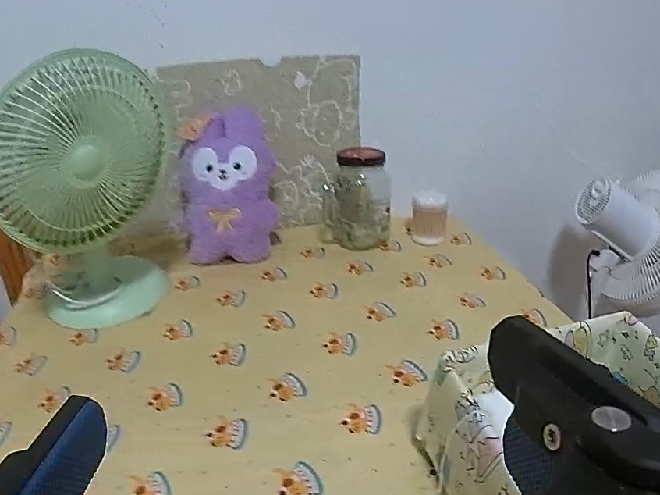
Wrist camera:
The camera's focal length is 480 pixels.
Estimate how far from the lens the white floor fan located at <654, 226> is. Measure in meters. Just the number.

0.704

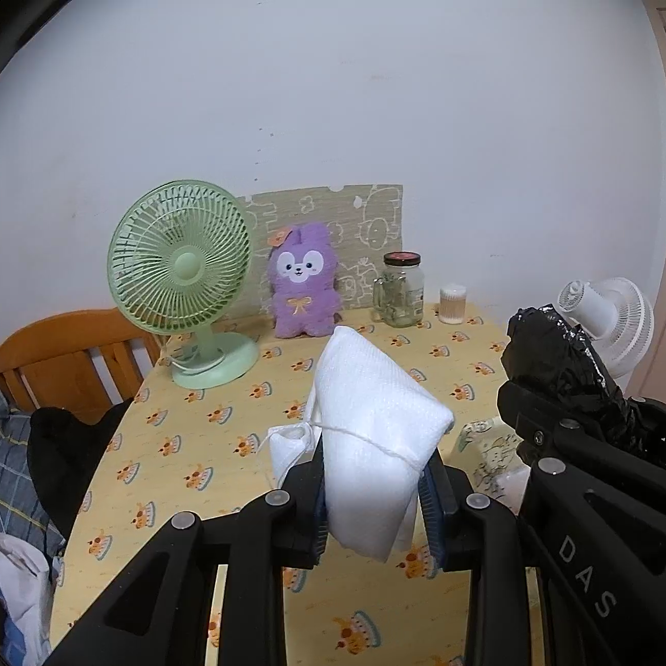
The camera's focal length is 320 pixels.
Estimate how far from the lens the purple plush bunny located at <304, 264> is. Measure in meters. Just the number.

0.566

